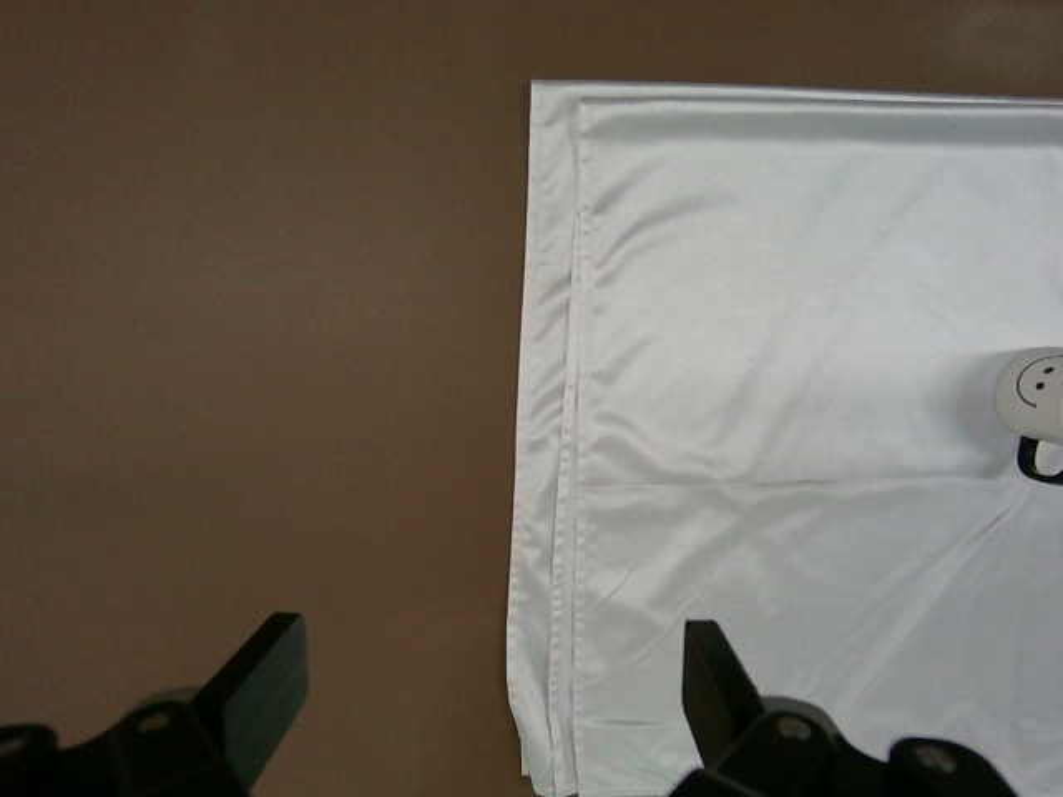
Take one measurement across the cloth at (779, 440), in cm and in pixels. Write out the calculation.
True size ≈ 48.2 cm
Edge pixels: (517, 440), (1015, 440)
Apparent size = 1015 - 517 = 498 px
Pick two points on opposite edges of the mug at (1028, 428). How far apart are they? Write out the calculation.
True size ≈ 11.9 cm
Edge pixels: (1028, 349), (1028, 477)
Apparent size = 477 - 349 = 128 px
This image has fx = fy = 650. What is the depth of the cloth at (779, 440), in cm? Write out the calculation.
Distance from the camera = focal length × true size / apparent size = 650 × 48.2 / 498 = 62.9 cm
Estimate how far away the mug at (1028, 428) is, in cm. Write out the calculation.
Distance from the camera = focal length × true size / apparent size = 650 × 11.9 / 128 = 60.4 cm
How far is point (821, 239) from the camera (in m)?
0.594
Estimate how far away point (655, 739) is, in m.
0.654
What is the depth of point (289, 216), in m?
0.594
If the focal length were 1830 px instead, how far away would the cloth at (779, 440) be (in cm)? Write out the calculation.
Distance from the camera = focal length × true size / apparent size = 1830 × 48.2 / 498 = 177.1 cm
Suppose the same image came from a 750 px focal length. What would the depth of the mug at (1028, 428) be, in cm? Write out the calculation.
Distance from the camera = focal length × true size / apparent size = 750 × 11.9 / 128 = 69.7 cm
